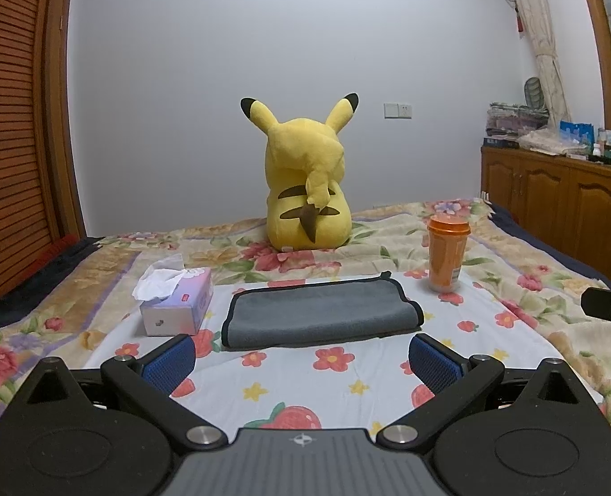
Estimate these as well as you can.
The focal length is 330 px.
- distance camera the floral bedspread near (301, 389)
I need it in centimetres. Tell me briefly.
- The camera is 37.3 cm from the floral bedspread near (301, 389).
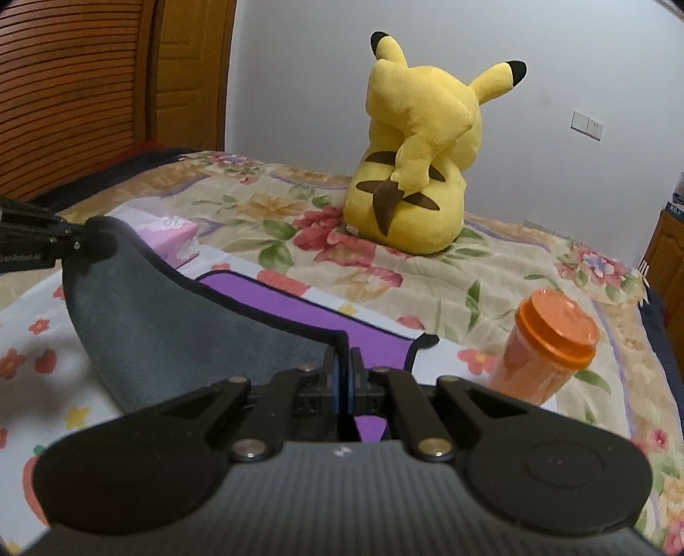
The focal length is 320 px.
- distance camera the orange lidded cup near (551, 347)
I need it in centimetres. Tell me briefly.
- The camera is 19.6 cm from the orange lidded cup near (551, 347).
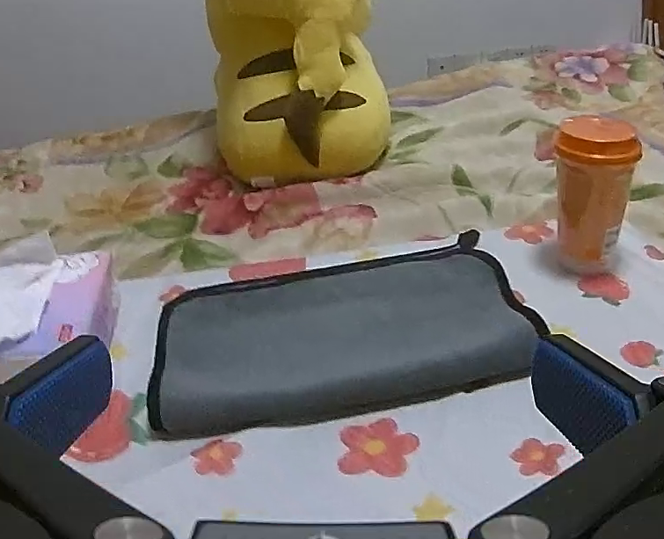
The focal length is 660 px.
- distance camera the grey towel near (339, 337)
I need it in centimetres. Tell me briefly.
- The camera is 52.0 cm from the grey towel near (339, 337).
